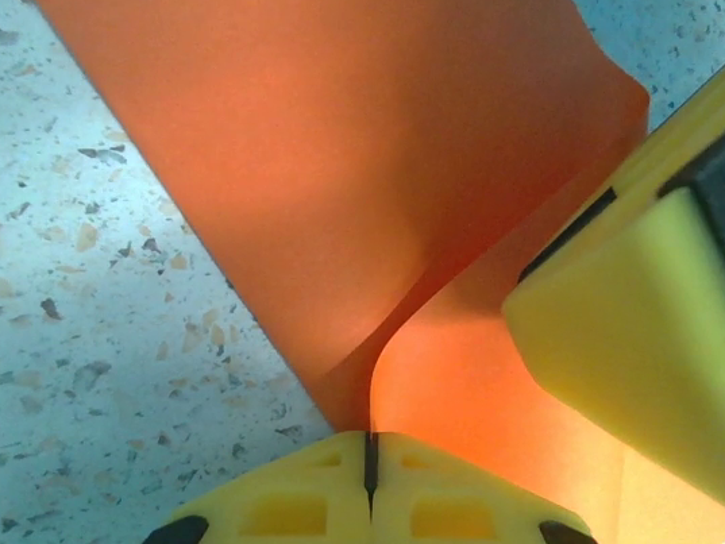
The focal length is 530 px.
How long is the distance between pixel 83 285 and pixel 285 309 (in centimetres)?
3.3

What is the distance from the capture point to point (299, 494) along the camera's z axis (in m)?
0.069

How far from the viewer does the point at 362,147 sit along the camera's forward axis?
97 mm

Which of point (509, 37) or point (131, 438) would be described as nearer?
point (131, 438)

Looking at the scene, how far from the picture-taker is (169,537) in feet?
0.193

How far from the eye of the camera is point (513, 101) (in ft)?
0.353

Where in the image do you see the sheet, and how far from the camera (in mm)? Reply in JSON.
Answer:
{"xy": [340, 147], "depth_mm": 96}

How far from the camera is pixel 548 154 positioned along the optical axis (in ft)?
0.360

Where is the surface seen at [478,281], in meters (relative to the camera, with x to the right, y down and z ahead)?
(0.022, 0.002, 0.102)

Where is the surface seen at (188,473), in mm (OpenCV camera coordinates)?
(-29, 33, 87)

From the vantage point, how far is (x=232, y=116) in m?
0.091

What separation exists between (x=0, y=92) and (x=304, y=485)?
0.075m

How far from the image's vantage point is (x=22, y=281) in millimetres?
81

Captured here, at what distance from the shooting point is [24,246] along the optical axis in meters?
0.081

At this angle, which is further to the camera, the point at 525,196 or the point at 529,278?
the point at 525,196

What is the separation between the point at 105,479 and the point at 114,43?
7.1cm

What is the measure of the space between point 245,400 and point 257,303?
17 mm
